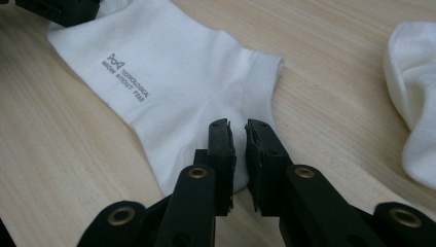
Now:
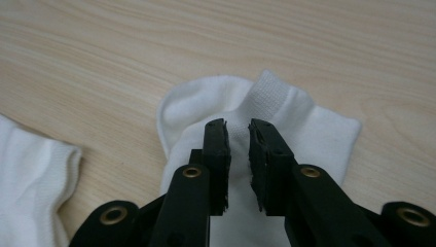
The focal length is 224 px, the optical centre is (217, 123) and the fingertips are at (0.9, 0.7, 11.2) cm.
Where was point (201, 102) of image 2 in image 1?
[426, 44]
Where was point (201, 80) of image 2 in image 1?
[422, 23]
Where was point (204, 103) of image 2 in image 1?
[429, 46]
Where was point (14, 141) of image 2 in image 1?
[220, 41]
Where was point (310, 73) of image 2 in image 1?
out of view
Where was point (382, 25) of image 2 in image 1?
out of view
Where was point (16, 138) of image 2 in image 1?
[221, 39]
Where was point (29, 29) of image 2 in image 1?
out of view
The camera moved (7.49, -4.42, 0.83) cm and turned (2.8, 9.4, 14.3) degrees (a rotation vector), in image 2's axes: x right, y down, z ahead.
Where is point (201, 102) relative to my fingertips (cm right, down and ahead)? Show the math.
Match in image 1: (426, 44)
Lens distortion: small
With the camera's turn undone = (426, 44) rotated by (-2.8, -9.4, -14.3) degrees = (343, 26)
Parallax in x = 343 - 201 = 142 px
Pixels from centre = 343 - 217 = 126 px
Depth = (focal length × move right - pixels from centre × move ahead) / parallax = (224 × 7.49 - 126 × 0.83) / 142 = (1677.76 - 104.58) / 142 = 1573.18 / 142 = 11.1 cm
Right of the camera = (x - centre x) × depth / focal length = (201 - 217) × 11.1 / 224 = -0.8 cm
Down from the camera = (y - centre y) × depth / focal length = (102 - 123) × 11.1 / 224 = -1.0 cm
Offset = (right, down, depth) - fingertips = (-0.8, -1.0, 11.1) - (0.9, 0.7, 11.2) = (-1.7, -1.7, -0.1) cm
Between the fingers? maybe
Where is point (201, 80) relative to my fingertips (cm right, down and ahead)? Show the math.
Match in image 1: (422, 23)
Lens distortion: small
With the camera's turn undone = (422, 23) rotated by (-2.8, -9.4, -14.3) degrees = (335, 9)
Parallax in x = 335 - 201 = 134 px
Pixels from centre = 335 - 217 = 118 px
Depth = (focal length × move right - pixels from centre × move ahead) / parallax = (224 × 7.49 - 118 × 0.83) / 134 = (1677.76 - 97.94) / 134 = 1579.82 / 134 = 11.8 cm
Right of the camera = (x - centre x) × depth / focal length = (201 - 217) × 11.8 / 224 = -0.8 cm
Down from the camera = (y - centre y) × depth / focal length = (80 - 123) × 11.8 / 224 = -2.3 cm
Offset = (right, down, depth) - fingertips = (-0.8, -2.3, 11.8) - (0.9, 0.7, 11.2) = (-1.7, -3.0, 0.6) cm
Between the fingers? no
